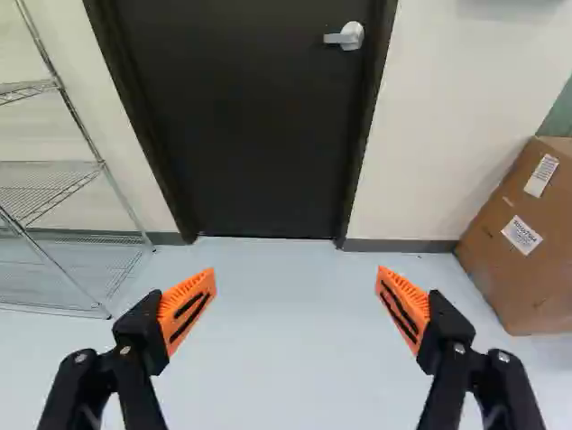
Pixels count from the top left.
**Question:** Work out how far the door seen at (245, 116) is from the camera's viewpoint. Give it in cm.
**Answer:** Around 100.2 cm.

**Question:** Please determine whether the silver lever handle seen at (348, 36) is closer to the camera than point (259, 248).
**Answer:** Yes

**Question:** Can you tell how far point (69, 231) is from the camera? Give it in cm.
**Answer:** The depth is 143.9 cm.

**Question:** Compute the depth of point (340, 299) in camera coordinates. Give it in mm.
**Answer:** That's 1075 mm.

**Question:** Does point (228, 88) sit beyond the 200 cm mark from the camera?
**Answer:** No

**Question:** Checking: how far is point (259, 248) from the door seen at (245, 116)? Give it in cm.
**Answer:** About 74.6 cm apart.

